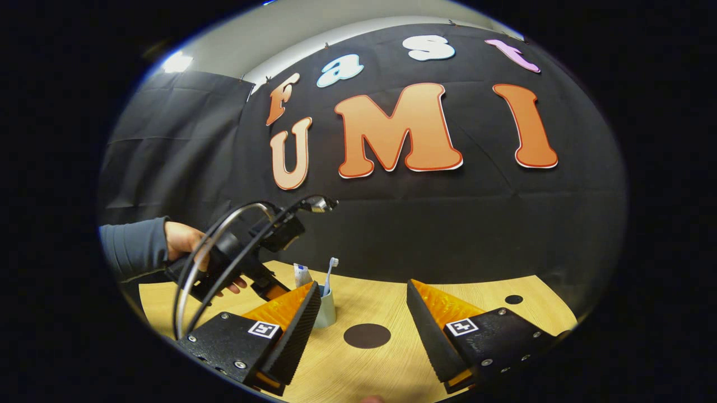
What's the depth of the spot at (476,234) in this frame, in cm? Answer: 38 cm
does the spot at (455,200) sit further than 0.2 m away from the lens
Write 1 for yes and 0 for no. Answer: 1
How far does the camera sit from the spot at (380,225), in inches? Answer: 20 in
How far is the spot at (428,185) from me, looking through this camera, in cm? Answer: 43 cm
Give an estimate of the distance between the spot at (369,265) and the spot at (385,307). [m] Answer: 0.19 m
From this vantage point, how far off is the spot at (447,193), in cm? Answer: 41 cm
